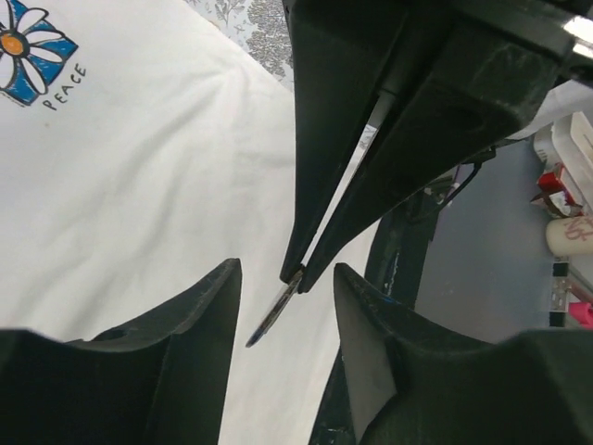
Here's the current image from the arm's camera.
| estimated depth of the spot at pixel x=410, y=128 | 3 inches. |
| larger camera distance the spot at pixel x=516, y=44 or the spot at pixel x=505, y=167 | The spot at pixel x=505, y=167. |
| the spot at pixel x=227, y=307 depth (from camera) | 5 inches. |
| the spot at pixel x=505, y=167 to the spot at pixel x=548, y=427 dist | 31 inches. |
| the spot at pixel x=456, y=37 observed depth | 3 inches. |
